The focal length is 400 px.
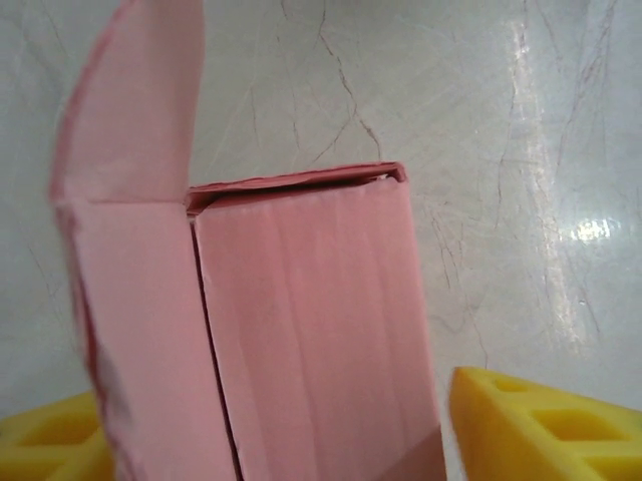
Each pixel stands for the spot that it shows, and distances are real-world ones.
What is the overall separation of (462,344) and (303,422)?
127mm

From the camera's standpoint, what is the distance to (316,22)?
0.163 m

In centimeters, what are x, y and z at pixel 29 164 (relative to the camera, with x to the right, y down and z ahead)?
(-12.9, -3.5, 17.6)

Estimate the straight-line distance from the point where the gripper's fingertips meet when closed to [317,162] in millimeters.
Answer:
103

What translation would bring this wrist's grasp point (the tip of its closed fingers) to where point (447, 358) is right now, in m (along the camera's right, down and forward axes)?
(0.059, 0.017, 0.084)

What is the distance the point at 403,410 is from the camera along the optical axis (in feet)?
0.236

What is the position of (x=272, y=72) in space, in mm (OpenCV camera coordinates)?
(-18, -72, 166)

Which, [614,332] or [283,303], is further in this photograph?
[614,332]

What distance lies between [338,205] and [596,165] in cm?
15.2

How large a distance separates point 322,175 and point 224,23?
0.129 m

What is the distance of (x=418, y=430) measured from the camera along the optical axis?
7.3cm

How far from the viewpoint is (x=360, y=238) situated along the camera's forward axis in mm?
68

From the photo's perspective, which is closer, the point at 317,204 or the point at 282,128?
the point at 317,204

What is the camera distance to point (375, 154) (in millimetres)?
168

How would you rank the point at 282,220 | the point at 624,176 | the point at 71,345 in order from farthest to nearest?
the point at 71,345
the point at 624,176
the point at 282,220

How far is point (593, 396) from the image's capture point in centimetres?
17.6

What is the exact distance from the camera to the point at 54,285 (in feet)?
0.598

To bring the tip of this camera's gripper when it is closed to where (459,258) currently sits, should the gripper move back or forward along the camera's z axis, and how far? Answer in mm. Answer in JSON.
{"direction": "forward", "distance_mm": 79}

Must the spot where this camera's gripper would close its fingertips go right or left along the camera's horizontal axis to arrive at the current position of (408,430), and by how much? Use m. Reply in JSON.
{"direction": "right", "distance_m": 0.017}

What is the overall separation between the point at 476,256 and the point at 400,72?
3.33 inches

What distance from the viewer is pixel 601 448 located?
5.8 cm

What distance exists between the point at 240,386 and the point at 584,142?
171 millimetres

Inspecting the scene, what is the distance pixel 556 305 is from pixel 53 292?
0.229 metres

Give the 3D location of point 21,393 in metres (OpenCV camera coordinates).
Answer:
(-0.143, 0.074, 0.190)

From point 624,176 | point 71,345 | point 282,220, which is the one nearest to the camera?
point 282,220

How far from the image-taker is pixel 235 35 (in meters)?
0.165

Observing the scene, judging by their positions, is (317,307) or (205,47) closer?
(317,307)
